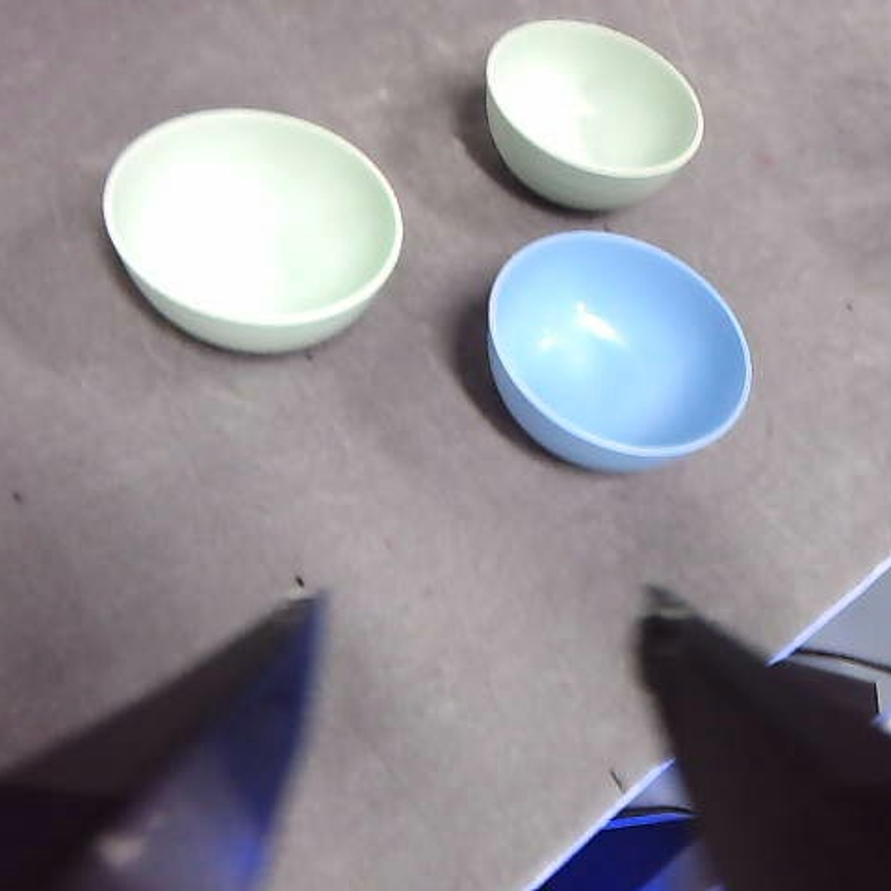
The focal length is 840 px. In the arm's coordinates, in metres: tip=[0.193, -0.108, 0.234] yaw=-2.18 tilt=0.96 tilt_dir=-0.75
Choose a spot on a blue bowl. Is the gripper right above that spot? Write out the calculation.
Blue bowl: at (622, 348)
Going straight down, the gripper lands at: (366, 852)
Error right in the picture ≈ 0.123 m
Error up in the picture ≈ 0.257 m
Picture right, in the arm's axes = (cos(yaw), sin(yaw)) = (cos(-2.18), sin(-2.18)) = (-0.572, -0.820)
Picture up, in the arm's axes = (-sin(yaw), cos(yaw)) = (0.820, -0.572)
Move = error right · picture right + error up · picture up = 0.123 · (-0.572, -0.820) + 0.257 · (0.820, -0.572) = (0.140, -0.248) m
Target = tip + move = (0.193, -0.108) + (0.140, -0.248) = (0.333, -0.356) m
Length of the move = √(0.140² + (-0.248)²) = 0.285 m
Lined up (within 0.02 m)? 0.285 ≥ 0.02, so no
